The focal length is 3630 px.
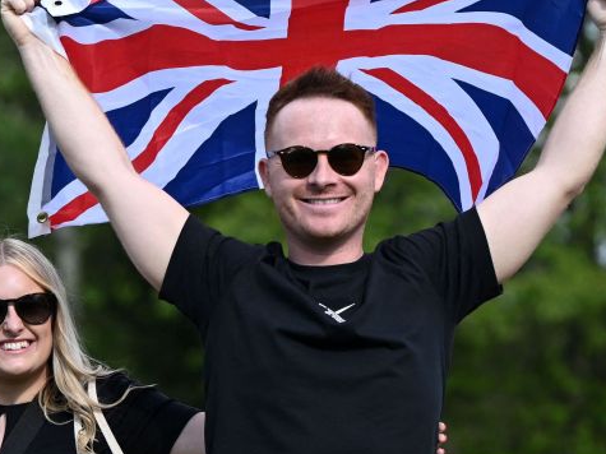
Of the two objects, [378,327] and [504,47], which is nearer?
[378,327]

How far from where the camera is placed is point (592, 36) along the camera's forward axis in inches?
1487

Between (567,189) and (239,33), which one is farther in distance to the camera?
(239,33)

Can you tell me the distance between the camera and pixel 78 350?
854 centimetres

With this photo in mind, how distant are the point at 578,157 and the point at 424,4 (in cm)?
167

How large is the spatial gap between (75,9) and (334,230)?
142 cm

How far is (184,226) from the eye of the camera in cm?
680

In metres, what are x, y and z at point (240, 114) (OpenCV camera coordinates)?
(-0.16, -0.28, 9.09)

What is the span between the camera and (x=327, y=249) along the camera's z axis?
6712 mm

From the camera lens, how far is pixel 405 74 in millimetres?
8714

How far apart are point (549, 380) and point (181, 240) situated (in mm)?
35298

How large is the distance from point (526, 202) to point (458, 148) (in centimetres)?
205

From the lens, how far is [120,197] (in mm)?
6803

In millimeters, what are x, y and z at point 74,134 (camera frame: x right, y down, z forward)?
(-438, -178, 6954)

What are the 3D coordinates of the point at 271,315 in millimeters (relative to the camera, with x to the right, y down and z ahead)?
(-57, 159, 6500)

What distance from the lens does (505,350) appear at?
138 ft

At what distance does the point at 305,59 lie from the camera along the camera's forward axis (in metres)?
8.88

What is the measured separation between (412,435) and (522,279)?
3105 cm

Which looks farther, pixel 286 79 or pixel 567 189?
pixel 286 79

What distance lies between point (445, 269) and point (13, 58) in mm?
45932

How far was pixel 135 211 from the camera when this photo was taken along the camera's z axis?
678 cm

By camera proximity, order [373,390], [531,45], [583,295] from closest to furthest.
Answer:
[373,390] → [531,45] → [583,295]

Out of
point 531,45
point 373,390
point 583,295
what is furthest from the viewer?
point 583,295
